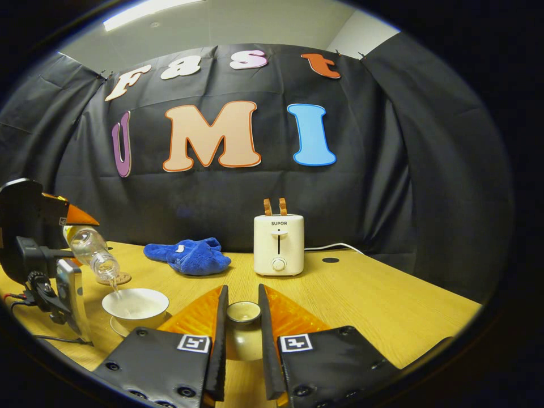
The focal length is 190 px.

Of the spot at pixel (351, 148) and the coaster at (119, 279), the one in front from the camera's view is the coaster at (119, 279).
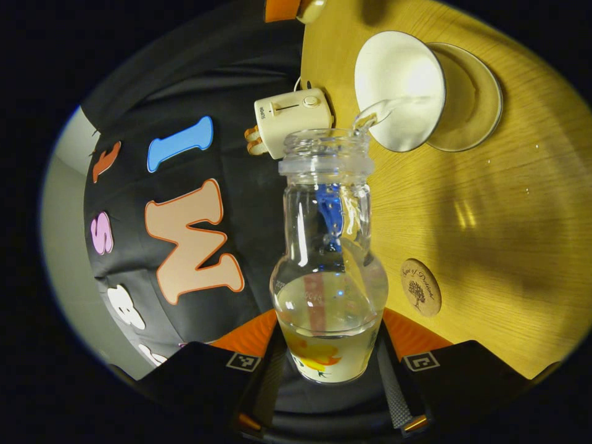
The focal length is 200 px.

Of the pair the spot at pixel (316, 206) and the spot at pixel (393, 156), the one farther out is the spot at pixel (393, 156).
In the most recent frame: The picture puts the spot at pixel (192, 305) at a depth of forty-nine centimetres.
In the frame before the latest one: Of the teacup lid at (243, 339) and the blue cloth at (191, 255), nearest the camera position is the teacup lid.
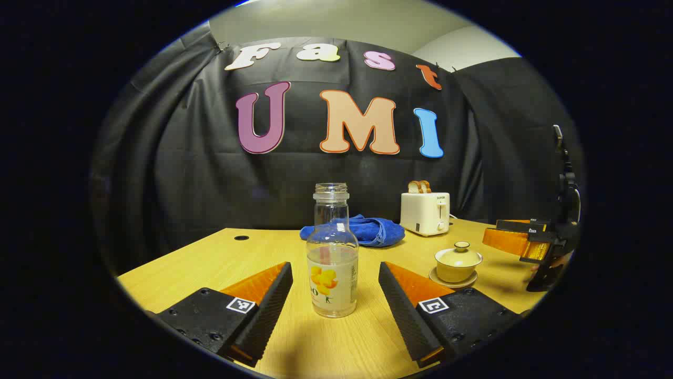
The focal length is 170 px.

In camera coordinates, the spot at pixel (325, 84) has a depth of fifty-seven centimetres.
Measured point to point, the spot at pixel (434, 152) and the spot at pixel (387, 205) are thirty-seven centimetres apart.
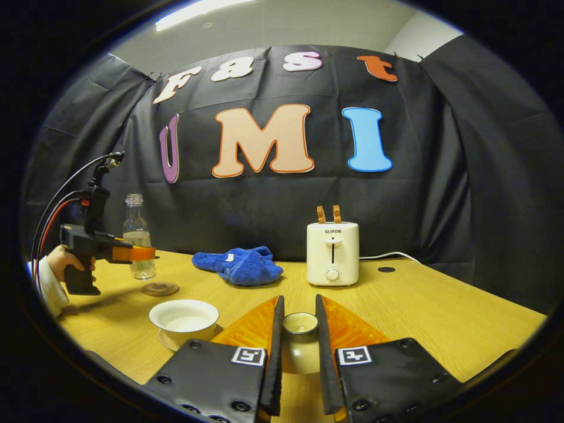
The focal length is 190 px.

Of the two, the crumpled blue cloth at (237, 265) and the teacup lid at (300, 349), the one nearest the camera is the teacup lid.
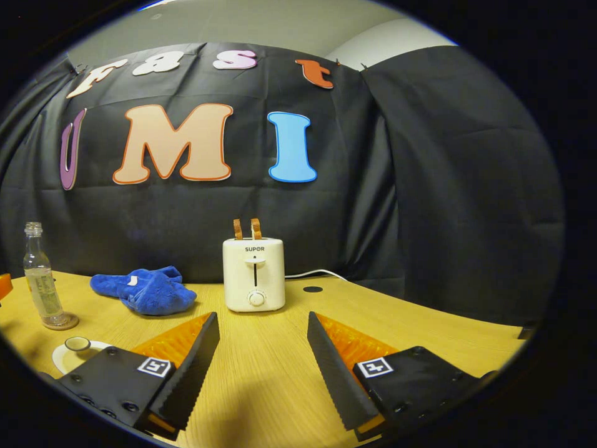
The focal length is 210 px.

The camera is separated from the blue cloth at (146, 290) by thirty centimetres.
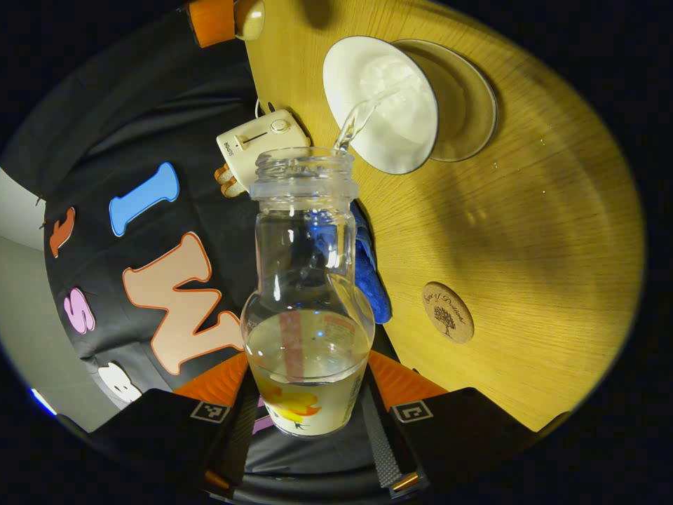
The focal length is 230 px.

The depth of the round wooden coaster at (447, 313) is twenty-four centimetres.
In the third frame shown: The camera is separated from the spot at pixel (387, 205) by sixty-seven centimetres.
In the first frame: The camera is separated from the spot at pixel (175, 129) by sixty-four centimetres.
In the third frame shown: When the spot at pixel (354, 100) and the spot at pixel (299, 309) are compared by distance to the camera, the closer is the spot at pixel (299, 309).
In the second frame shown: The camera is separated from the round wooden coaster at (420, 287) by twenty centimetres.
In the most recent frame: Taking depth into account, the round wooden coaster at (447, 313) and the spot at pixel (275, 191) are twenty-five centimetres apart.
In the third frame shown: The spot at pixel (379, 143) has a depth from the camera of sixty-four centimetres.
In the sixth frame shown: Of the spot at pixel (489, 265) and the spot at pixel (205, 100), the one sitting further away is the spot at pixel (205, 100).
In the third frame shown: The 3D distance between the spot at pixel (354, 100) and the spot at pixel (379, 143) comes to twenty-three centimetres.
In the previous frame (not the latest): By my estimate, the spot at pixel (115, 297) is thirty-three centimetres from the camera.
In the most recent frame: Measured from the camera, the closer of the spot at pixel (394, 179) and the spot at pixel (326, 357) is the spot at pixel (326, 357).
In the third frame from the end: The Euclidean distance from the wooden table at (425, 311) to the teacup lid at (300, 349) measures twenty-nine centimetres.
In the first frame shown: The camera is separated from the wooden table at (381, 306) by twenty-three centimetres.
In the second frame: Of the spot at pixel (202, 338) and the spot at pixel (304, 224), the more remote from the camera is the spot at pixel (202, 338).
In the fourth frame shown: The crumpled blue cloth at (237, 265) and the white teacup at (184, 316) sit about twenty-eight centimetres from each other.
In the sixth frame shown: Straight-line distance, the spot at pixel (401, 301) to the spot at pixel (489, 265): twenty-three centimetres.
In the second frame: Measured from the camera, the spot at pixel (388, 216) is twenty-five centimetres away.
